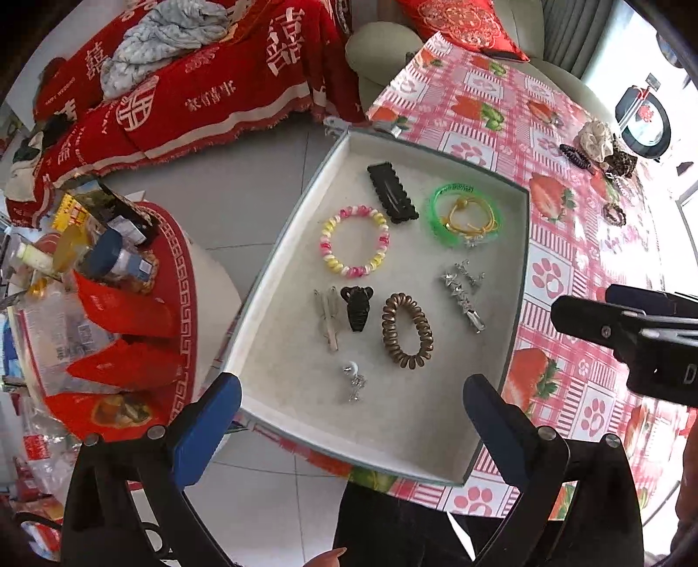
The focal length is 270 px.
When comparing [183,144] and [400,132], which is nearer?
[400,132]

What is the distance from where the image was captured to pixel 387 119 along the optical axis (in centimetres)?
30.1

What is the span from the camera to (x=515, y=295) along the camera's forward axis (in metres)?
0.204

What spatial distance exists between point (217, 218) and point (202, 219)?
0.072m

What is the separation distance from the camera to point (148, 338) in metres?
0.346

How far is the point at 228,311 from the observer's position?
58.4 cm

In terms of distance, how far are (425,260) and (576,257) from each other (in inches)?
7.96

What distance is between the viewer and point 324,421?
0.204 metres

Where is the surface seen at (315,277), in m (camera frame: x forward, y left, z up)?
(0.236, 0.033, 0.018)

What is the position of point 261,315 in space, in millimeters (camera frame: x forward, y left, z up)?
(224, 78, -15)

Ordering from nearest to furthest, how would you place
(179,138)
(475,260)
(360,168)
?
(475,260)
(360,168)
(179,138)

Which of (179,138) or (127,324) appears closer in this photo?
(127,324)

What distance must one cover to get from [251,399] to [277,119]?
1.017 m

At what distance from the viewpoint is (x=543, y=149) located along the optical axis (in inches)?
11.25

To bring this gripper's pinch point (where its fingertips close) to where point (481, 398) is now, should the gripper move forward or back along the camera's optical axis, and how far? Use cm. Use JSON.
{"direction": "back", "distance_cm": 3.9}

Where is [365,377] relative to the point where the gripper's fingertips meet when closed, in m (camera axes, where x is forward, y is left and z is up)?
(0.081, -0.011, -0.029)

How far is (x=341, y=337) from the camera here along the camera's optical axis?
0.221 meters

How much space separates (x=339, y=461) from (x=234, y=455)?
71.1 cm

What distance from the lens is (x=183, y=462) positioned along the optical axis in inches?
2.31

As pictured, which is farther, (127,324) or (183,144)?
(183,144)

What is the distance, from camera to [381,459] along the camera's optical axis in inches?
7.19

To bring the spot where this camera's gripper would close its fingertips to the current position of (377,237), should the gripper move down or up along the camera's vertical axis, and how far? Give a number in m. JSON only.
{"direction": "up", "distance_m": 0.090}

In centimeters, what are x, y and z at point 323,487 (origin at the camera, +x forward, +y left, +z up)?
(65.8, 8.5, -56.5)

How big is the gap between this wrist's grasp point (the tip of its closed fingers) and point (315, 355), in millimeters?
94

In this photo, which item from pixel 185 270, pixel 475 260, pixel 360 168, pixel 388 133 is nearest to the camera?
pixel 475 260

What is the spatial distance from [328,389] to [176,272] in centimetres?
44.6

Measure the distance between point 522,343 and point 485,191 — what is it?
162mm
